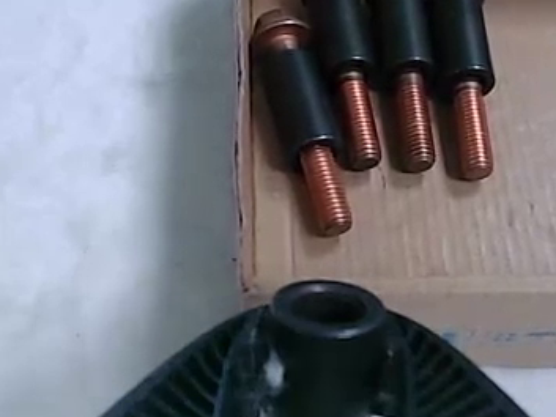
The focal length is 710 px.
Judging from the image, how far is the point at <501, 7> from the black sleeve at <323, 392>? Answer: roughly 0.177 metres
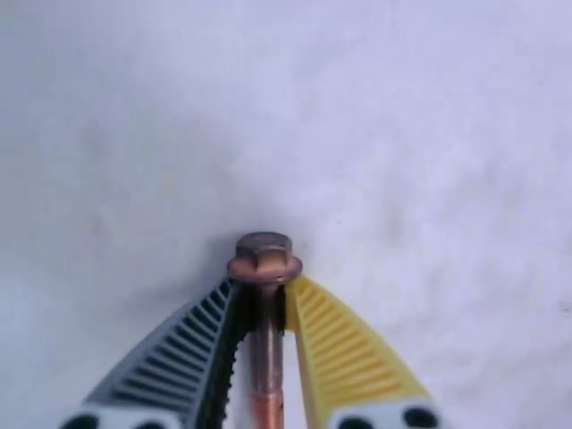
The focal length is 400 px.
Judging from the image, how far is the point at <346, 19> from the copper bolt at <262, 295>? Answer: roughly 0.080 metres
